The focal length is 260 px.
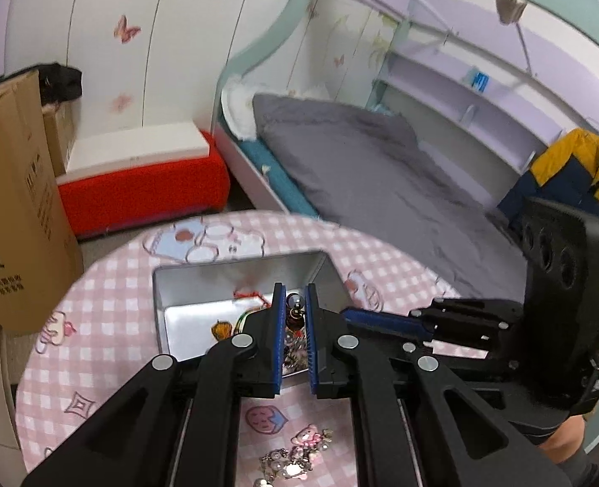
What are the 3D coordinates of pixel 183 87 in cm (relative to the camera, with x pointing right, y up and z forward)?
(-54.5, 71.8, 96.7)

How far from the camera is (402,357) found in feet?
0.234

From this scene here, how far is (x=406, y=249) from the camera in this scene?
72.2cm

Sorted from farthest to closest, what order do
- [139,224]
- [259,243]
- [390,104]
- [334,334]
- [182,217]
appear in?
[390,104]
[182,217]
[139,224]
[259,243]
[334,334]

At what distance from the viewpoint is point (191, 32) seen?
0.775m

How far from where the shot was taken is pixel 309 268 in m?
0.233

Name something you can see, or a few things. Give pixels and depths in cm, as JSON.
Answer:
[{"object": "checked worktop", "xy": [117, 324], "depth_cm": 17.7}]

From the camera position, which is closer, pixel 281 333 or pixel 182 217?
pixel 281 333

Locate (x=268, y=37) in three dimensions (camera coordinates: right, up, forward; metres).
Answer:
(-0.148, 0.991, 0.959)

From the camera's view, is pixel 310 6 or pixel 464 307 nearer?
pixel 464 307

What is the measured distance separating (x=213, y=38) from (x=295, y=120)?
0.566 m

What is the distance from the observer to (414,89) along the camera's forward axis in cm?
136.1

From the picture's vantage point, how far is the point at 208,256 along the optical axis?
256 millimetres

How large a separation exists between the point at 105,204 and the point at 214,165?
494 millimetres

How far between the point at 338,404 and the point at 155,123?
1309mm

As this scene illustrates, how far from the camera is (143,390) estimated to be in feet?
0.177

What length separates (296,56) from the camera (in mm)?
1130

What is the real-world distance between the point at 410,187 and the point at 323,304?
90.0 cm
